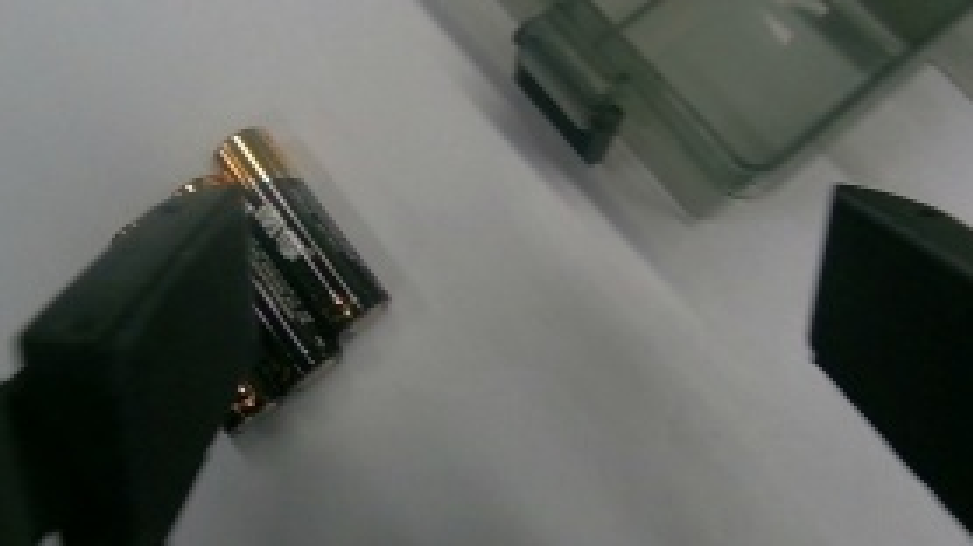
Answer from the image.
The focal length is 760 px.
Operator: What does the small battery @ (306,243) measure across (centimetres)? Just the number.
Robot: 1.5
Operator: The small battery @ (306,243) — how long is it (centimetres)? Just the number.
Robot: 5.0
